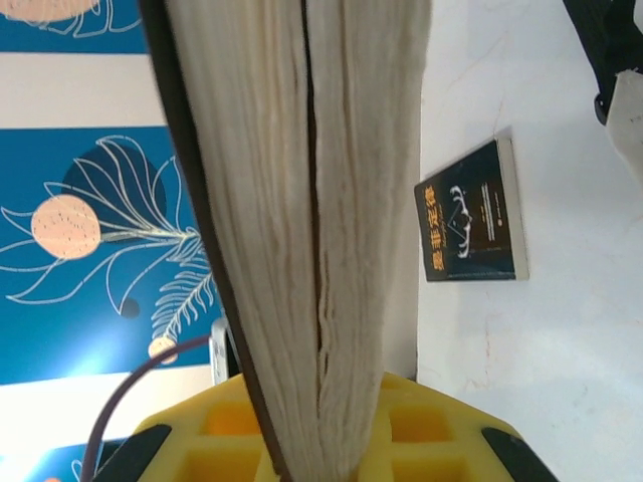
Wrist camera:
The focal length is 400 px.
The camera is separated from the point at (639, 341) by 27.8 cm.
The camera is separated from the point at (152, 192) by 63.6 cm.
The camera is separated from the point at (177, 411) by 6.8 cm.
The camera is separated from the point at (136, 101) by 60.8 cm.
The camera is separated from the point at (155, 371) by 68.6 cm.
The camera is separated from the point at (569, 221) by 33.3 cm.
